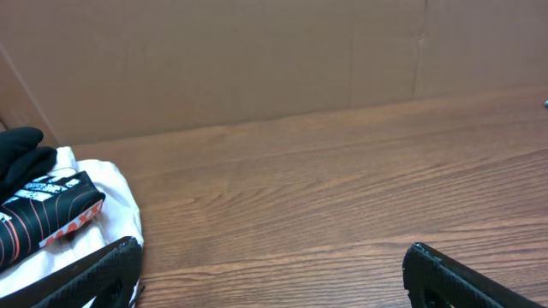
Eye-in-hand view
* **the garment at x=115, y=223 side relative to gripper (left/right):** left
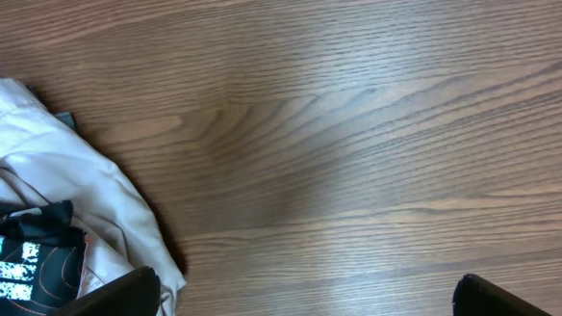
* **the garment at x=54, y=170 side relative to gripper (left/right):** left
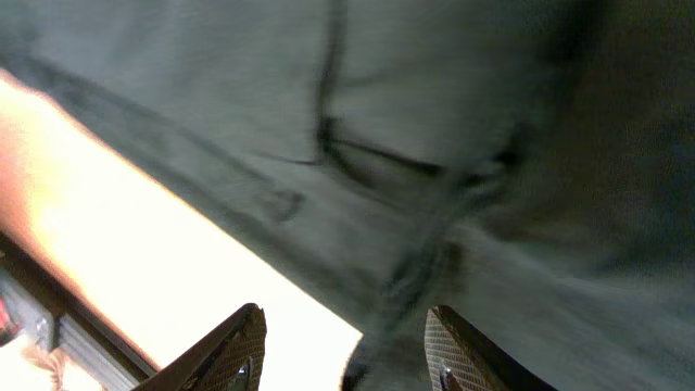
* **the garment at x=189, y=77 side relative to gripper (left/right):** left
